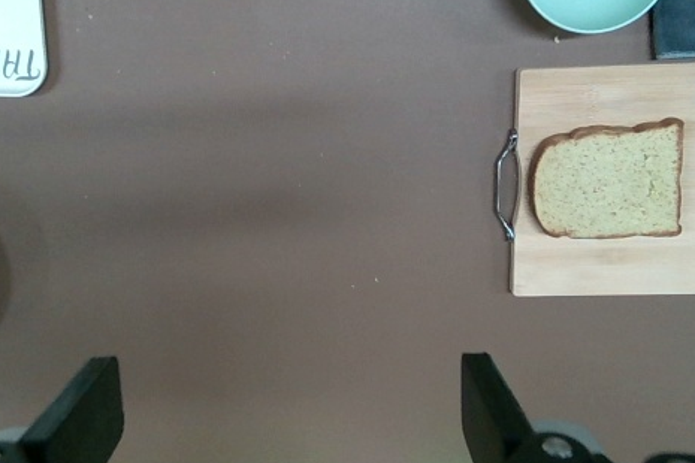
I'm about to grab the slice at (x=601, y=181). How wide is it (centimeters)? roughly 14.5 centimeters
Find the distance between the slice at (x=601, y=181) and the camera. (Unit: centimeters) roughly 55.8 centimeters
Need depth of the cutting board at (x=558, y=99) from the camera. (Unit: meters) roughly 0.553 meters
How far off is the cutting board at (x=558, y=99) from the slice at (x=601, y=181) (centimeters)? roughly 9.1 centimeters
